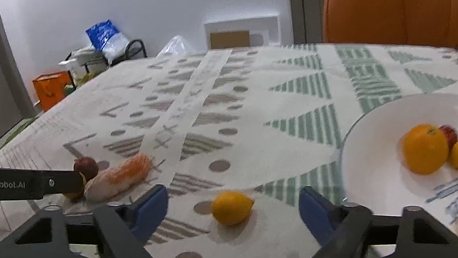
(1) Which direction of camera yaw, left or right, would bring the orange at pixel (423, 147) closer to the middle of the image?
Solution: right
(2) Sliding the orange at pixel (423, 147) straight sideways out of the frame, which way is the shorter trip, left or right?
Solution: right
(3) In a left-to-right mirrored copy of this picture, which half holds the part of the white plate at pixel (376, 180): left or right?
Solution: left
